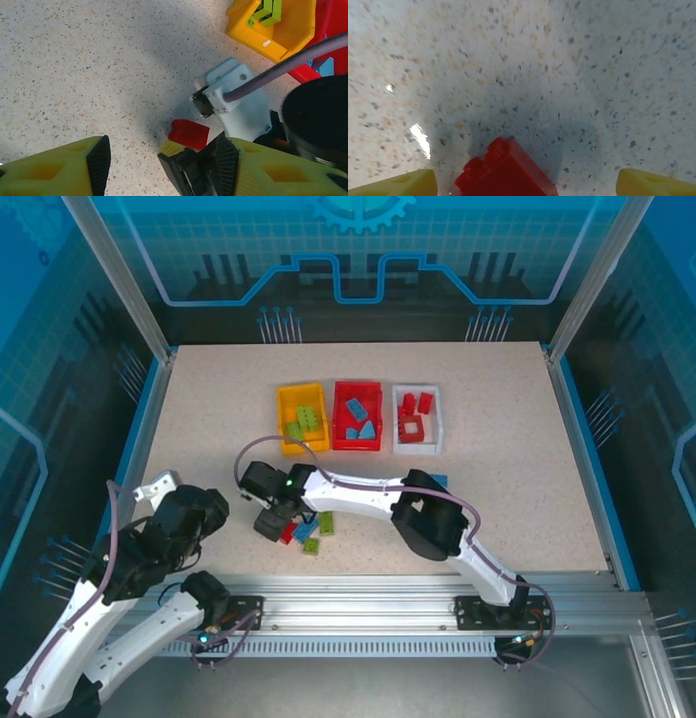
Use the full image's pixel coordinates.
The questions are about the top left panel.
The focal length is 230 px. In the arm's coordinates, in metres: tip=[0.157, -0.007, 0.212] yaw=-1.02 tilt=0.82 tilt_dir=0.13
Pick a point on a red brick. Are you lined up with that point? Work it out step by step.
Red brick: at (189, 134)
Spot straight below the gripper: (95, 132)
Error right in the image: about 0.112 m
Error up in the image: about -0.001 m
Image right, in the arm's axes = (cos(yaw), sin(yaw)) = (cos(-1.02), sin(-1.02)) = (0.523, -0.852)
Image up, in the arm's axes = (-sin(yaw), cos(yaw)) = (0.852, 0.523)
Move = error right * image right + error up * image up = 0.112 * (0.523, -0.852) + (-0.001) * (0.852, 0.523) = (0.058, -0.096) m
New position = tip + move = (0.157, -0.007) + (0.058, -0.096) = (0.215, -0.103) m
Length of the move = sqrt(0.058^2 + (-0.096)^2) = 0.112 m
Lined up (within 0.02 m)? 0.112 >= 0.02, so no
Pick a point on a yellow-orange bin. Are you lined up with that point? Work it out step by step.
Yellow-orange bin: at (274, 1)
Spot straight below the gripper: (95, 132)
Error right in the image: about 0.291 m
Error up in the image: about 0.227 m
Image right, in the arm's axes = (cos(yaw), sin(yaw)) = (cos(-1.02), sin(-1.02)) = (0.523, -0.852)
Image up, in the arm's axes = (-sin(yaw), cos(yaw)) = (0.852, 0.523)
Move = error right * image right + error up * image up = 0.291 * (0.523, -0.852) + 0.227 * (0.852, 0.523) = (0.346, -0.129) m
New position = tip + move = (0.157, -0.007) + (0.346, -0.129) = (0.503, -0.136) m
Length of the move = sqrt(0.346^2 + (-0.129)^2) = 0.369 m
Lined up (within 0.02 m)? 0.369 >= 0.02, so no
